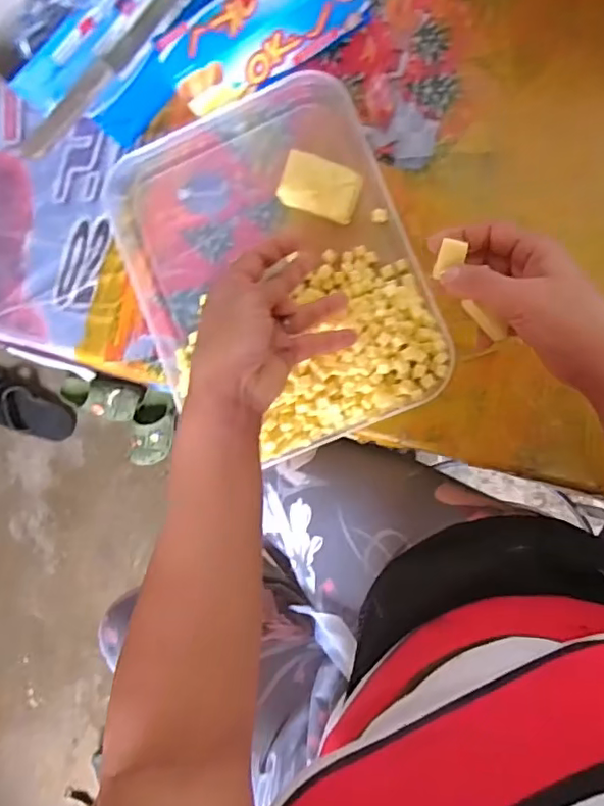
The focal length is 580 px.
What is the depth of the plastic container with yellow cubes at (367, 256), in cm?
50.4
